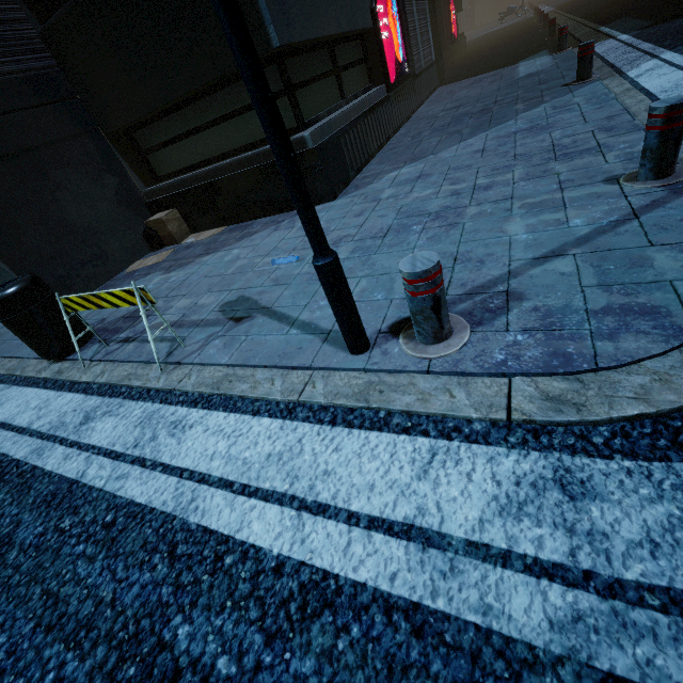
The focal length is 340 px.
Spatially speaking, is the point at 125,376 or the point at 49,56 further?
the point at 49,56

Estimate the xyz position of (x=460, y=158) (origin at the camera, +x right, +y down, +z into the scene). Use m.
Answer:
(1.75, -2.69, 5.02)

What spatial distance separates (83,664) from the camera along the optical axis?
1463mm

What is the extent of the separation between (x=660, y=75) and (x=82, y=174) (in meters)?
9.38

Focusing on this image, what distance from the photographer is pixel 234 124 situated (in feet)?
18.9

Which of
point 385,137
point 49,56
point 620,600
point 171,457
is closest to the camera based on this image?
point 620,600

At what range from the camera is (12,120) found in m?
5.11

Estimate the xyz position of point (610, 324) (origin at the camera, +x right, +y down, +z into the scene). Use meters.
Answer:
(1.47, -0.09, 1.86)

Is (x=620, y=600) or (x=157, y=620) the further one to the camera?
(x=157, y=620)

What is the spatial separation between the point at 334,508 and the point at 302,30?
6.10 meters

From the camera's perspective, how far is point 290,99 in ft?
16.7

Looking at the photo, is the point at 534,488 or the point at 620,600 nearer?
the point at 620,600

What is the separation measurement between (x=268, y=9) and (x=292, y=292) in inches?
144

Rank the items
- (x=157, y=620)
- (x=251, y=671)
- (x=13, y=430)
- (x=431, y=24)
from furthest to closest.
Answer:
1. (x=431, y=24)
2. (x=13, y=430)
3. (x=157, y=620)
4. (x=251, y=671)

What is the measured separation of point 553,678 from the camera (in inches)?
39.9

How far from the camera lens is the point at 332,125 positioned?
5.55 metres

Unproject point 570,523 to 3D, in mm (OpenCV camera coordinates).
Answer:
(861, 685, 1285)

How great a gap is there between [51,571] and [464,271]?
3263 millimetres

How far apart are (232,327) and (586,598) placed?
119 inches

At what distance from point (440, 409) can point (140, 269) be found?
624 centimetres

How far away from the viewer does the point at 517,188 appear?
3.59 meters

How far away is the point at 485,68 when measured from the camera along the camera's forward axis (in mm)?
12086

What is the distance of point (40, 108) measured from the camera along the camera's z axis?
540 centimetres
